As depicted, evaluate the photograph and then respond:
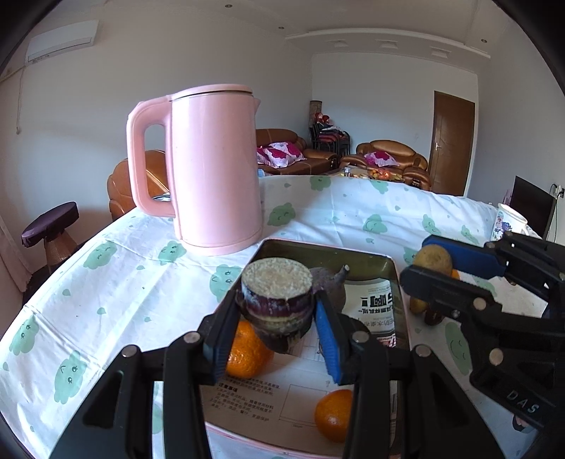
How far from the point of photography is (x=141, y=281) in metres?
0.24

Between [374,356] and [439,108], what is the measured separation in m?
4.65

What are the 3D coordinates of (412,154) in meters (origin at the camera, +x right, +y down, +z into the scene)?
(2.364, -1.517, 2.984)

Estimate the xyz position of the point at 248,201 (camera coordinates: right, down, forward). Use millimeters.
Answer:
(-40, -56, 296)

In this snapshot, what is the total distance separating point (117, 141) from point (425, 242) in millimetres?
2433

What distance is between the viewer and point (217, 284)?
24.3cm

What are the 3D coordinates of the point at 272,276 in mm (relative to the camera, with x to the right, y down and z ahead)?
(-2, 18, 108)

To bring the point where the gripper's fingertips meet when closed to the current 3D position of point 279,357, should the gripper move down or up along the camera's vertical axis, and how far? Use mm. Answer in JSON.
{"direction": "down", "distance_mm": 62}

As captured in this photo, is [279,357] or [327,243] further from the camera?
[327,243]

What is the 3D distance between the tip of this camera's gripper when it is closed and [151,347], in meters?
0.14

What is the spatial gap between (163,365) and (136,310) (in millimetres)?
175

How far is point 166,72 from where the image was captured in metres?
1.62

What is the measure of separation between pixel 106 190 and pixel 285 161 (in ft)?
6.98

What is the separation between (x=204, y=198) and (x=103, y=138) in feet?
7.16

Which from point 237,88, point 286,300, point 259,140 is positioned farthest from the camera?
point 259,140

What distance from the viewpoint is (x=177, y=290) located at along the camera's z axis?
0.755 ft

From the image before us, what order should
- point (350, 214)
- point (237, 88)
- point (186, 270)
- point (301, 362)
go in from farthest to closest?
1. point (350, 214)
2. point (186, 270)
3. point (237, 88)
4. point (301, 362)

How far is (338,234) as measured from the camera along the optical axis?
0.34 m

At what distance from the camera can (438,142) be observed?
289.8 centimetres

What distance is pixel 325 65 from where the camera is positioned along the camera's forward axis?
339.0 centimetres

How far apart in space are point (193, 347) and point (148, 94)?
258.5 cm

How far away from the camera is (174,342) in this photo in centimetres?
7.0

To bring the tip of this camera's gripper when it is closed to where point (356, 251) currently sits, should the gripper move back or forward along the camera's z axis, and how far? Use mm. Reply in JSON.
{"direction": "forward", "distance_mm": 91}

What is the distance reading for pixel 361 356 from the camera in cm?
6.5

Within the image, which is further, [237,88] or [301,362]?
[237,88]

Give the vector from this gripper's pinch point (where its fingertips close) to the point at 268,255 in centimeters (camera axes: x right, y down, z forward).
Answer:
(-0.9, -1.8, 12.2)

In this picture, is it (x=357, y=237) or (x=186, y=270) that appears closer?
(x=186, y=270)
